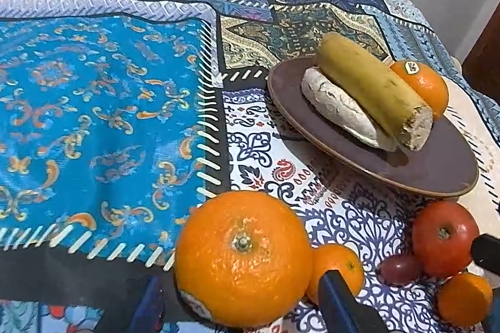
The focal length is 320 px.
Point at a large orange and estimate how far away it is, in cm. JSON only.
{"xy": [242, 258], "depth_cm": 12.0}
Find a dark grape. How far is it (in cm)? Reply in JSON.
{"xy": [400, 268], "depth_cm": 16.4}
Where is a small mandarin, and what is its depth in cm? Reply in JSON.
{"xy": [342, 260], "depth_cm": 14.6}
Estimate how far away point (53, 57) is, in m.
0.191
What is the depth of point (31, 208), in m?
0.144
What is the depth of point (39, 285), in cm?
12.1
